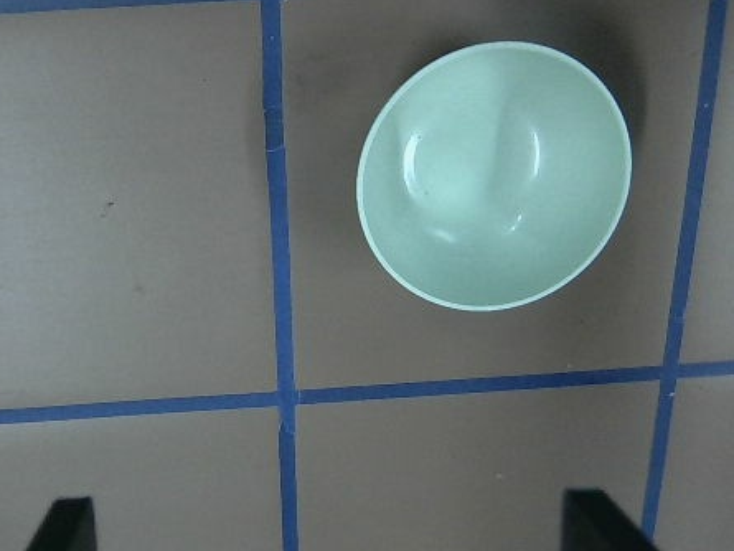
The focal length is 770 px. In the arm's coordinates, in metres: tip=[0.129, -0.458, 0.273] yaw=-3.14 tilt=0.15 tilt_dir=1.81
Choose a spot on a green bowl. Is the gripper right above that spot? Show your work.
Green bowl: pixel (492, 183)
Spot straight below the gripper: (271, 212)
Gap right in the picture ≈ 0.121 m
Gap up in the picture ≈ 0.014 m
Picture right, in the arm's axes = (cos(yaw), sin(yaw)) = (cos(-3.14), sin(-3.14)) = (-1.000, -0.002)
Picture up, in the arm's axes = (-sin(yaw), cos(yaw)) = (0.002, -1.000)
Move = gap right · picture right + gap up · picture up = 0.121 · (-1.000, -0.002) + 0.014 · (0.002, -1.000) = (-0.121, -0.014) m
Target = tip + move = (0.129, -0.458) + (-0.121, -0.014) = (0.008, -0.472) m
Distance to move = √((-0.121)² + (-0.014)²) = 0.122 m
Lined up (within 0.02 m)? 0.122 ≥ 0.02, so no
